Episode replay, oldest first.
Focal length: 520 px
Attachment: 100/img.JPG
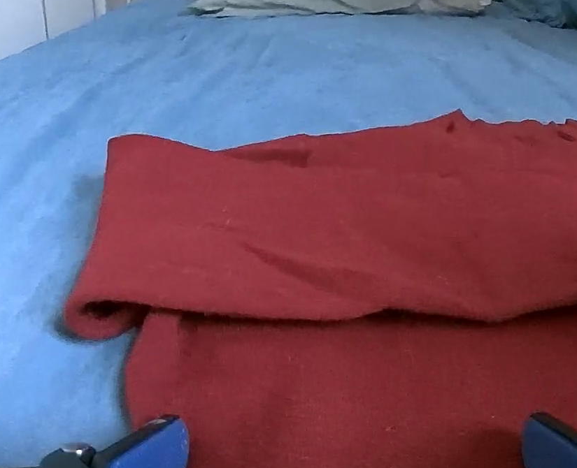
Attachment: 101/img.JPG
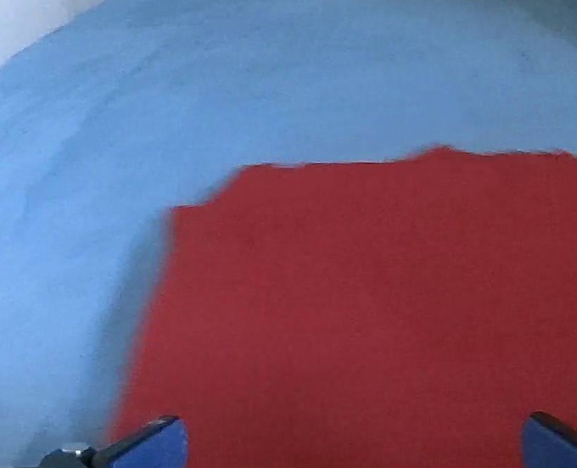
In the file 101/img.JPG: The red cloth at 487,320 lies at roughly 10 in from the camera.
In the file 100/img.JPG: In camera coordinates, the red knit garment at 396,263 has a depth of 8 in.
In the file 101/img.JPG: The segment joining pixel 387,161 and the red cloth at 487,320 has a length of 7 in.
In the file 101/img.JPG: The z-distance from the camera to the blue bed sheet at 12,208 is 16 in.
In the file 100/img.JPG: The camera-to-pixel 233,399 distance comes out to 6 in.
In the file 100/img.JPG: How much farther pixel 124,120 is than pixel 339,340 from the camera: 9 in.
